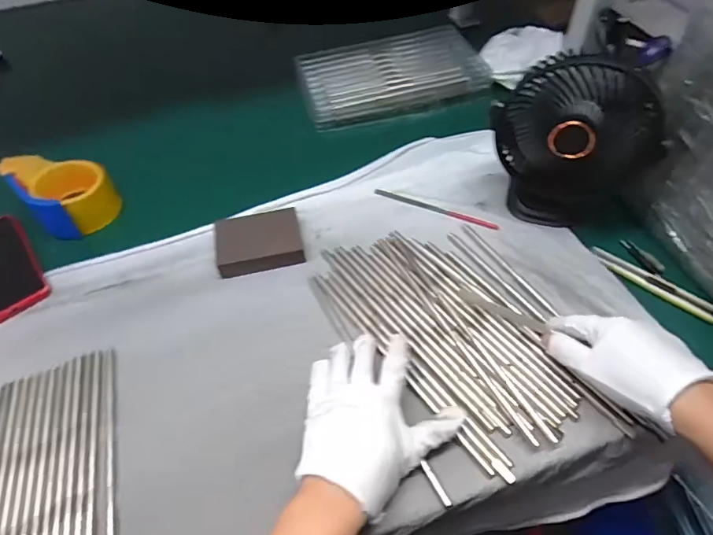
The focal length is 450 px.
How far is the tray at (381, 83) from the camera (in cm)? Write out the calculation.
Endpoints: (304, 99), (483, 60)
Actual span ≈ 28.7 cm
Span in pixels = √((483 − 304)² + (99 − 60)²) = 183 px
Depth = focal length × actual span ÷ span in pixels = 450 × 28.7 ÷ 183 = 70.6 cm
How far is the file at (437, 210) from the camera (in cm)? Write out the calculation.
Endpoints: (375, 190), (499, 228)
Actual span ≈ 16.2 cm
Span in pixels = √((499 − 375)² + (228 − 190)²) = 130 px
Depth = focal length × actual span ÷ span in pixels = 450 × 16.2 ÷ 130 = 56.1 cm
